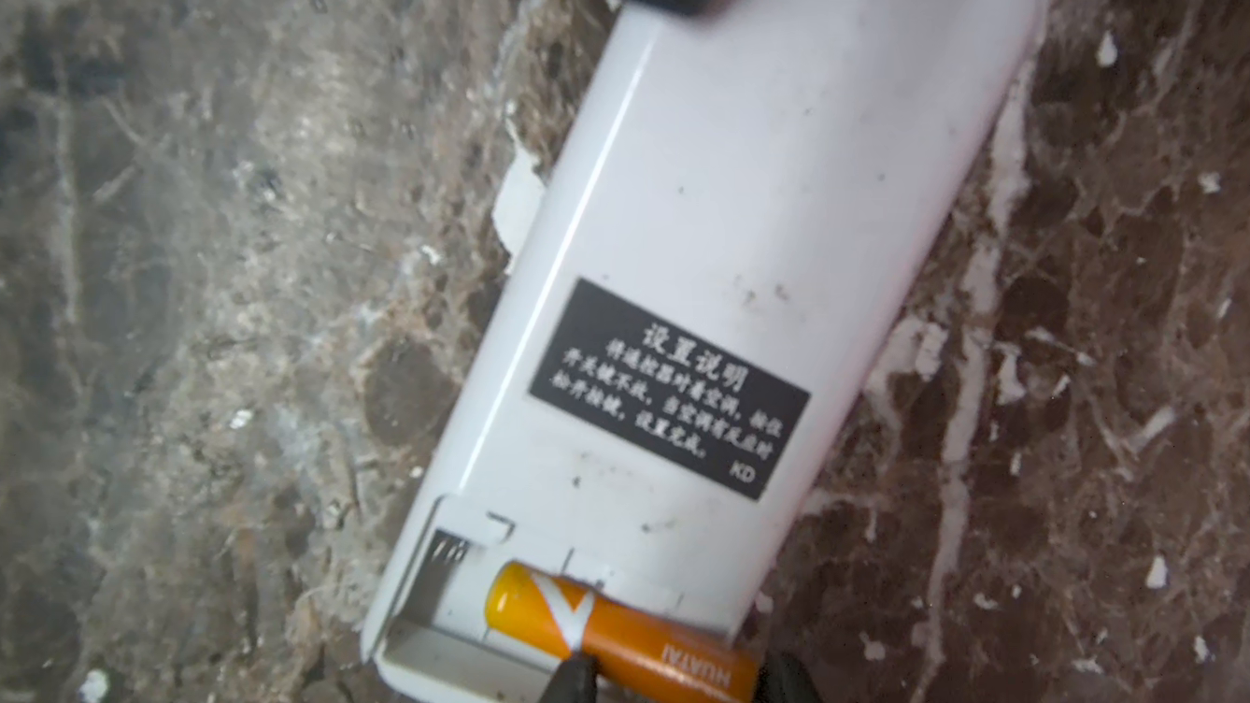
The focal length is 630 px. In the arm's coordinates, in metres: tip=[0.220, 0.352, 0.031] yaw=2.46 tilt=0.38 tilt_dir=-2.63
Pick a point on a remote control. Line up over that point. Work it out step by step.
Remote control: at (752, 215)
Going straight down, the gripper lands at: (664, 691)
Offset right in the picture ≈ 0.013 m
Offset up in the picture ≈ 0.066 m
Picture right, in the arm's axes = (cos(yaw), sin(yaw)) = (cos(2.46), sin(2.46)) = (-0.777, 0.630)
Picture up, in the arm's axes = (-sin(yaw), cos(yaw)) = (-0.630, -0.777)
Move = offset right × picture right + offset up × picture up = 0.013 × (-0.777, 0.630) + 0.066 × (-0.630, -0.777) = (-0.052, -0.043) m
New position = tip + move = (0.220, 0.352) + (-0.052, -0.043) = (0.168, 0.309) m
Distance to move = √((-0.052)² + (-0.043)²) = 0.067 m
Lined up before moving (within 0.02 m)? 0.067 ≥ 0.02, so no
